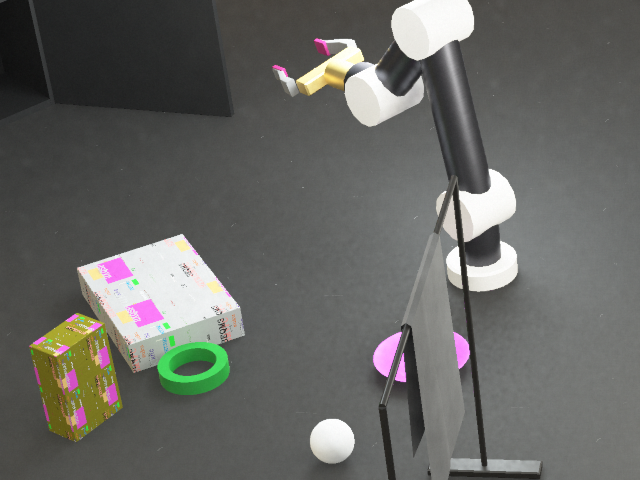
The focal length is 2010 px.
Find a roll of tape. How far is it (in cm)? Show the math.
Position in the image: (198, 380)
Endpoints: (159, 374), (228, 362)
Apparent size = sqrt((228 - 159)**2 + (374 - 362)**2) = 70 px
True size ~ 10.8 cm
Distance = focal length * true size / apparent size = 2010 * 10.8 / 70 = 310.1 cm
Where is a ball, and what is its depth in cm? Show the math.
Position in the image: (332, 441)
Endpoints: (316, 456), (347, 425)
Apparent size = sqrt((347 - 316)**2 + (456 - 425)**2) = 44 px
True size ~ 6.3 cm
Distance = focal length * true size / apparent size = 2010 * 6.3 / 44 = 287.8 cm
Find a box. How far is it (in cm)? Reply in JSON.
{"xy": [159, 301], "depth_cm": 325.2}
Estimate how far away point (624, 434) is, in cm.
288.5
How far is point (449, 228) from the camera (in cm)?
323.5
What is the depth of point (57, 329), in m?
3.023
